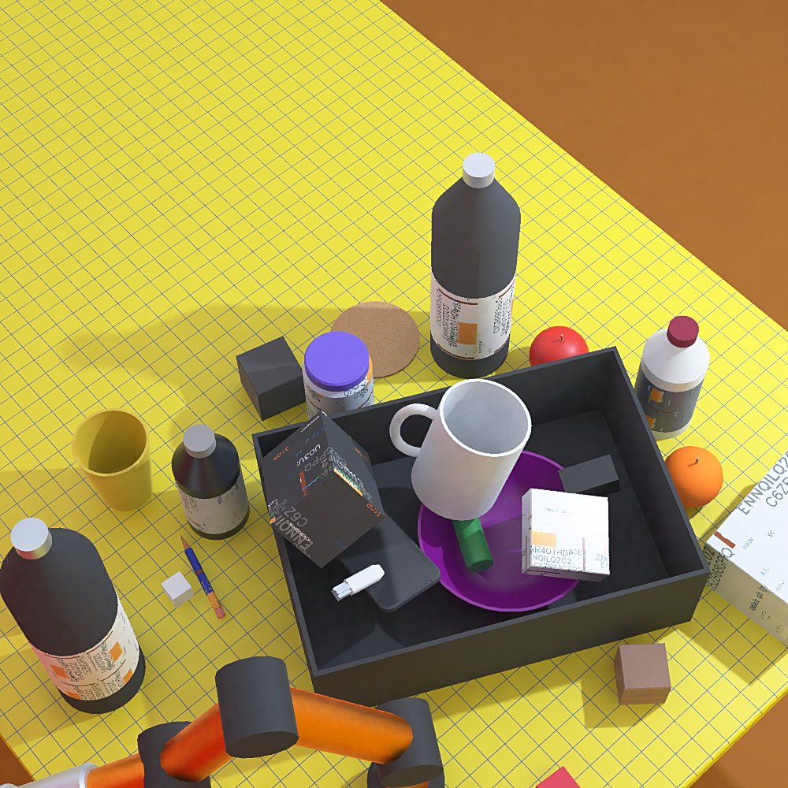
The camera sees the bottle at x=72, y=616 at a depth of 123 cm.
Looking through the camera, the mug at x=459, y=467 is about 138 cm away.
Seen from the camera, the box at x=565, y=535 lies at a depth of 141 cm.
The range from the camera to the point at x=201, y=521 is 149 cm.
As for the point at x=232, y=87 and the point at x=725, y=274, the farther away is the point at x=725, y=274.
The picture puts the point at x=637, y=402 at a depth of 146 cm.
